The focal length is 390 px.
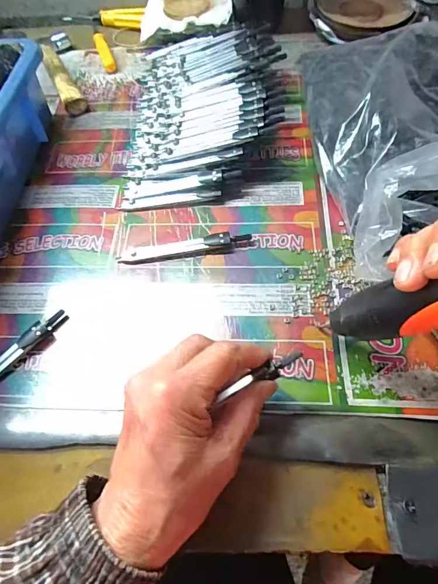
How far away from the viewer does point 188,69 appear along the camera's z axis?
17.05 inches

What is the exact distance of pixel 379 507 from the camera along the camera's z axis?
233 mm

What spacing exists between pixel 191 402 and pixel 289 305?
0.471 feet

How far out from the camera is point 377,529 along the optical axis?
0.748 ft

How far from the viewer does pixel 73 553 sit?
0.580ft

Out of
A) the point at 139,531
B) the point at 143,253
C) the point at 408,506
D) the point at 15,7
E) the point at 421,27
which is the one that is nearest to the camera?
the point at 139,531

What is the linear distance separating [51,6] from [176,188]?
15.06 inches

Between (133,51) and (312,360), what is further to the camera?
(133,51)

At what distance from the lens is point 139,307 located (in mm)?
318

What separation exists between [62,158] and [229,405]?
327 millimetres

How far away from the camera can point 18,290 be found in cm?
32.8

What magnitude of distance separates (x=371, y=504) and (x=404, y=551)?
0.088 feet

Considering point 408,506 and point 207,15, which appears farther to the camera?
point 207,15

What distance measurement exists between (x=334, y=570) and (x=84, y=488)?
1.987ft

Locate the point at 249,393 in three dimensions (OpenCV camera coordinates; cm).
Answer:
(1.7, 5.8, 22.3)

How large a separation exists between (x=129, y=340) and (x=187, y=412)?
13.4 centimetres

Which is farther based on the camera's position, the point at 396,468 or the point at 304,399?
the point at 304,399

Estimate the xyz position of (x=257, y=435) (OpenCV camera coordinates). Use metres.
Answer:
(0.025, 0.094, 0.253)

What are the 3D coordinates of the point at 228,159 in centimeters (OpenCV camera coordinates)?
(0.8, -12.2, 35.4)

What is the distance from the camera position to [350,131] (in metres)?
0.324

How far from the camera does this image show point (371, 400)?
10.35 inches

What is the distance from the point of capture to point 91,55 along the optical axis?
0.505 metres

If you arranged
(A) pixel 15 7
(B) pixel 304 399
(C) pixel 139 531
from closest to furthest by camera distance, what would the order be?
(C) pixel 139 531 < (B) pixel 304 399 < (A) pixel 15 7
